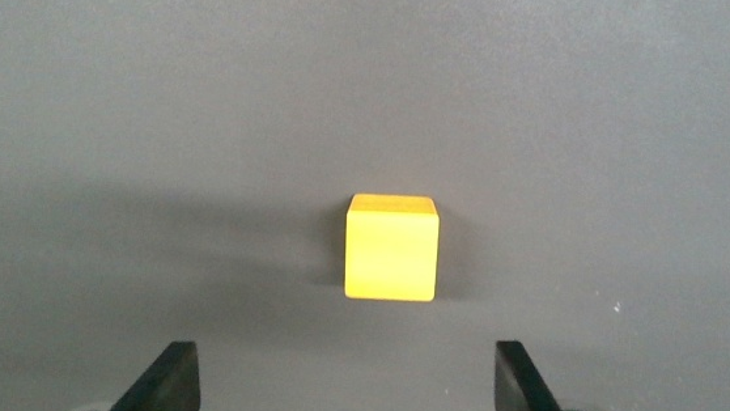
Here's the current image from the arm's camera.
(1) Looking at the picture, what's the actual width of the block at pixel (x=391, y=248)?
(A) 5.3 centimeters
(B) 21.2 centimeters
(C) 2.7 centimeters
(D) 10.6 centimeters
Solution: A
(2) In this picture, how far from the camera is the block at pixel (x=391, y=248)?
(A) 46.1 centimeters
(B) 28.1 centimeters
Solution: B
